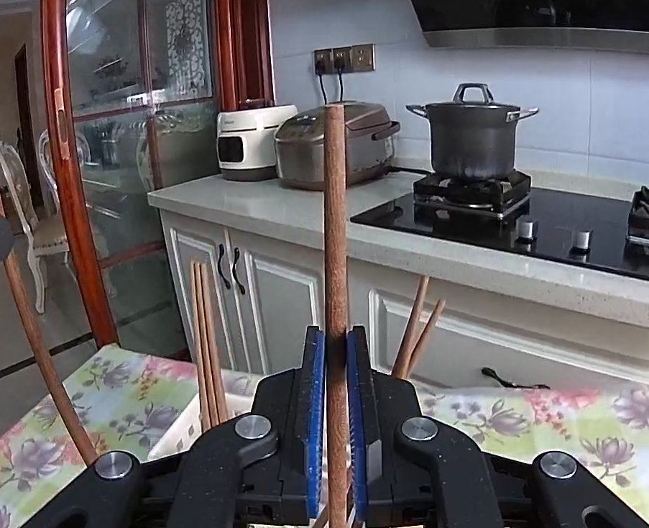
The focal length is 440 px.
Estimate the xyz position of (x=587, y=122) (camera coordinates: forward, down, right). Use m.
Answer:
(0.936, -0.346, 0.664)

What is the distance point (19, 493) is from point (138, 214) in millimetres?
1256

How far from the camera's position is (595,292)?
0.529 m

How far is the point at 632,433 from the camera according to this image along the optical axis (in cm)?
39.5

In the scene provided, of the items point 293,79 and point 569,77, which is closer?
point 569,77

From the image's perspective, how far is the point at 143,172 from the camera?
1469mm

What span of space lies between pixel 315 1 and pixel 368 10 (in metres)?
0.232

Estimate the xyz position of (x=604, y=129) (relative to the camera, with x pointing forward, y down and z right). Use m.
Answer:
(0.912, -0.326, 0.699)

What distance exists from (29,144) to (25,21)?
1.488 m

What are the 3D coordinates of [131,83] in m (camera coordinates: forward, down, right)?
(1.338, -0.610, -0.671)

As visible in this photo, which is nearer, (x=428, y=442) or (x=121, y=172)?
(x=428, y=442)

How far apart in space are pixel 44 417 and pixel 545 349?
74.5 cm

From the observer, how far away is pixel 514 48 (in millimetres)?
992

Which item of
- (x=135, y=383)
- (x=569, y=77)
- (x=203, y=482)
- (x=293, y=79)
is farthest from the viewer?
(x=293, y=79)

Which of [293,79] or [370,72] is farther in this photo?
[293,79]

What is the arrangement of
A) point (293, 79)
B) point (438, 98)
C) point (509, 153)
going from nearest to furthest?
1. point (509, 153)
2. point (438, 98)
3. point (293, 79)

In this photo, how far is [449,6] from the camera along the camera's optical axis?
93.1 cm

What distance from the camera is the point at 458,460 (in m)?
0.070

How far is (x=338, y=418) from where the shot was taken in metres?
0.123

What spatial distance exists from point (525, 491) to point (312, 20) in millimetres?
1598

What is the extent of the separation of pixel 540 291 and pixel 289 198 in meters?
0.692

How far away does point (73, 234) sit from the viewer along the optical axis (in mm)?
1259

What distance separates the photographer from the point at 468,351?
0.736 m
